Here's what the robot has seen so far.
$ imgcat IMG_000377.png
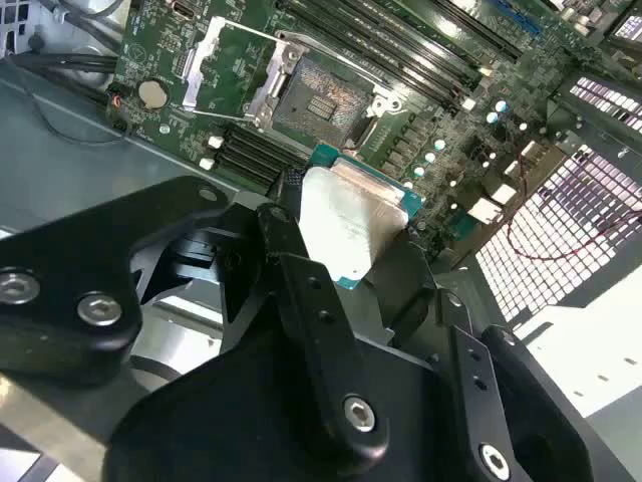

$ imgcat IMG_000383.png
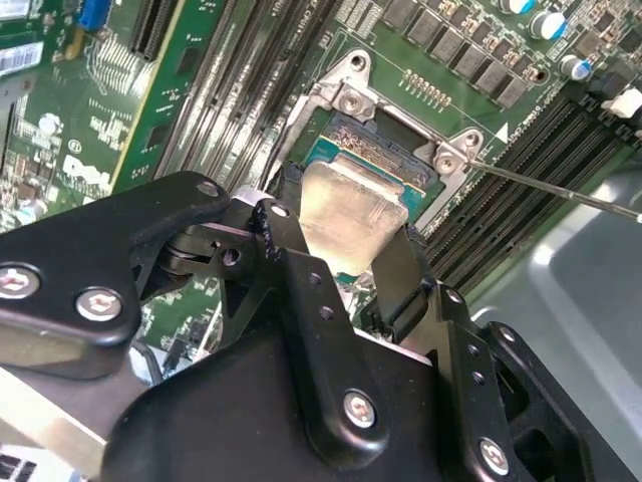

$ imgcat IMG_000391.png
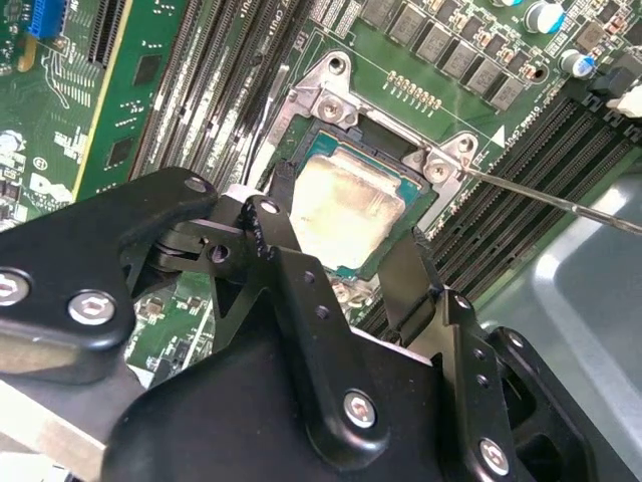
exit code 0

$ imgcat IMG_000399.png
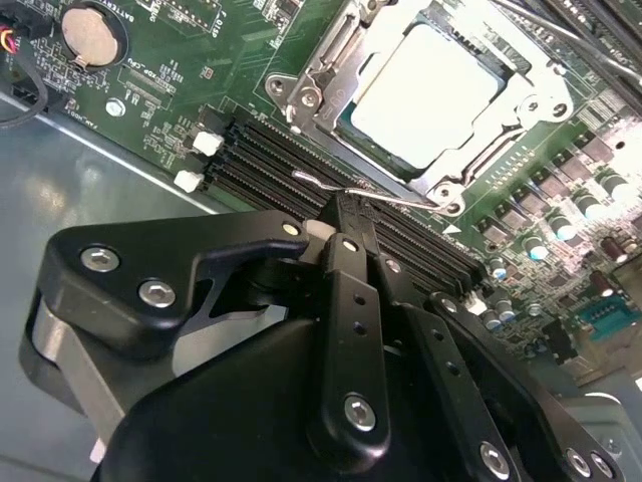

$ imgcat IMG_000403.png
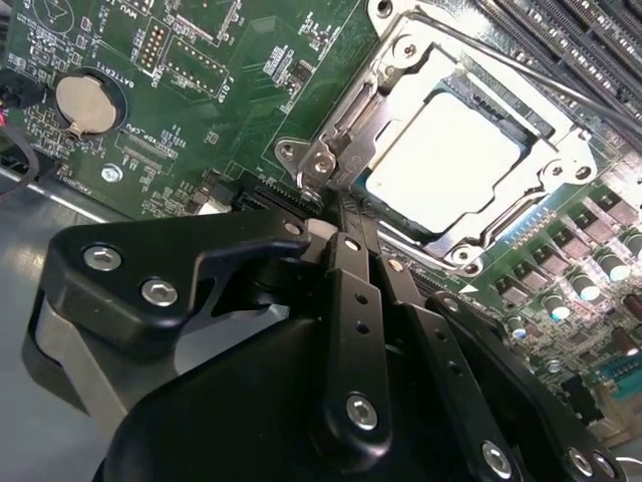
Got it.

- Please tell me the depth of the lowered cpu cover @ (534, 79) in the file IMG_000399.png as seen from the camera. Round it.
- The camera is 14 cm from the lowered cpu cover @ (534, 79) in the file IMG_000399.png.
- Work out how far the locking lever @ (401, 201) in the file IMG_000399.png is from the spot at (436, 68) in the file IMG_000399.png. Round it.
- Just about 6 cm.
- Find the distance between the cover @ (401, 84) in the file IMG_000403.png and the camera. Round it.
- I'd estimate 12 cm.
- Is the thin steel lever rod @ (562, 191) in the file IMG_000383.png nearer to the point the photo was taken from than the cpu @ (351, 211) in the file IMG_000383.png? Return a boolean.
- True
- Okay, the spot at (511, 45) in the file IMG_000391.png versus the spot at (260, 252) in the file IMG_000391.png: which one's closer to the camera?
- The spot at (260, 252) in the file IMG_000391.png.
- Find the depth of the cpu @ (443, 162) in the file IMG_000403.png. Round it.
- 14 cm from the camera.
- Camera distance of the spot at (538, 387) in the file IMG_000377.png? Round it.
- Its depth is about 9 cm.
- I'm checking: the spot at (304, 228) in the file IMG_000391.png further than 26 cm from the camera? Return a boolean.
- False
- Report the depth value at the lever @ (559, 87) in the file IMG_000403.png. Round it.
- Its depth is about 13 cm.
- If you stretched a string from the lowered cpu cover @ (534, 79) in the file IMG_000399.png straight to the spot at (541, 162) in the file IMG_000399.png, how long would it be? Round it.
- About 4 cm, straight-line.
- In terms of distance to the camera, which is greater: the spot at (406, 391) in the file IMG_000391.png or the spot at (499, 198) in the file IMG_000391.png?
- The spot at (499, 198) in the file IMG_000391.png is the farther one.
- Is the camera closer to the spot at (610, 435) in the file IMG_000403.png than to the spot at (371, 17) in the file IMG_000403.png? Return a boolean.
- False
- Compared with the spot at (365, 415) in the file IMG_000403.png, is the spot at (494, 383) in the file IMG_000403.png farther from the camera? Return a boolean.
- True
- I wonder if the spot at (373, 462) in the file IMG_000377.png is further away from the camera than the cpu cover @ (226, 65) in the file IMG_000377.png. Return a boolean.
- False
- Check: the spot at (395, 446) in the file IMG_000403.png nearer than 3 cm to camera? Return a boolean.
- False
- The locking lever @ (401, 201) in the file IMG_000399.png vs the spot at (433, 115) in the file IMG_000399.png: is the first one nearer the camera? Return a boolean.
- False
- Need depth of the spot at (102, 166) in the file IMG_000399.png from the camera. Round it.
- The camera is 17 cm from the spot at (102, 166) in the file IMG_000399.png.
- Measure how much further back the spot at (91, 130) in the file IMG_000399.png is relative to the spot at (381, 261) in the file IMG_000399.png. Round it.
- About 5 cm further away.
